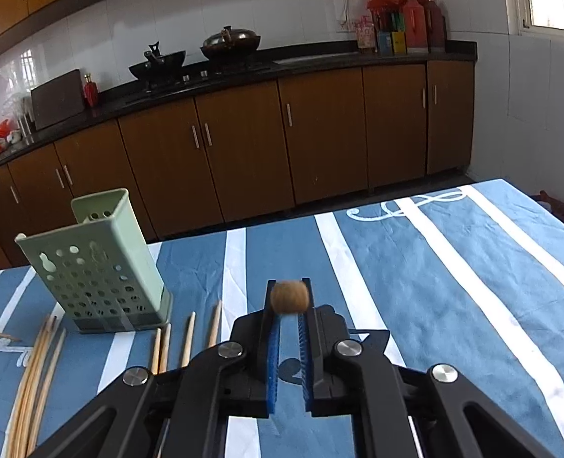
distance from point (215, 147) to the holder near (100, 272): 1.2 m
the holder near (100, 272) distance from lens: 0.3 m
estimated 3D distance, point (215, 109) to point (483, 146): 1.5 m
